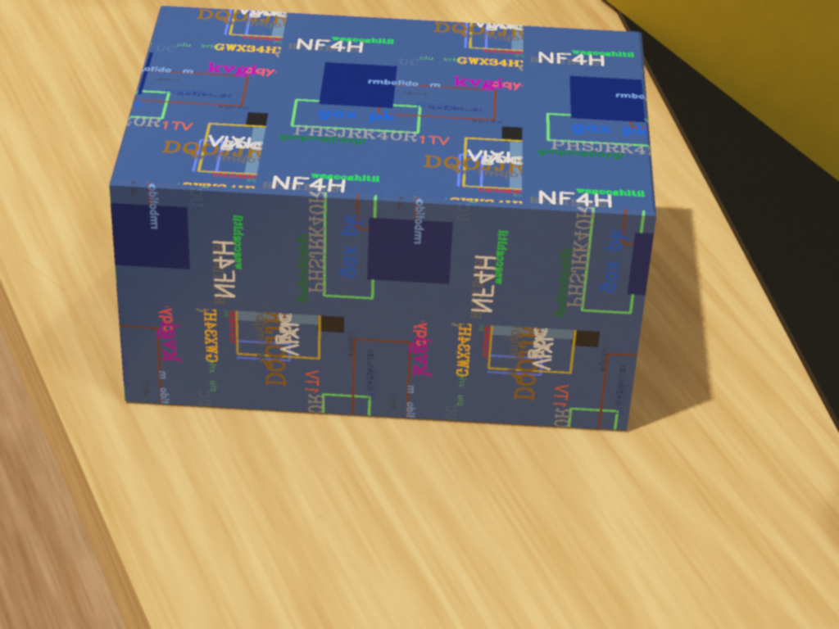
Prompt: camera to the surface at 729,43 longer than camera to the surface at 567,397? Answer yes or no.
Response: yes

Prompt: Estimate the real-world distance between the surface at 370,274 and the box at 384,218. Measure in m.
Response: 0.016 metres

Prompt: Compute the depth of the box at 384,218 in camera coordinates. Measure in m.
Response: 0.445 metres

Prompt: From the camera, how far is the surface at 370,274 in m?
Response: 0.455 metres

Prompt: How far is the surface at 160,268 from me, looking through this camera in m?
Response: 0.456 metres

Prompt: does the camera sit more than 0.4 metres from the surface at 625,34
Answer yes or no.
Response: yes

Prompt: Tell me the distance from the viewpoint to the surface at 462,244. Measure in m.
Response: 0.448 metres

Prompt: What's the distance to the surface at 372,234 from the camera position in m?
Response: 0.448 metres

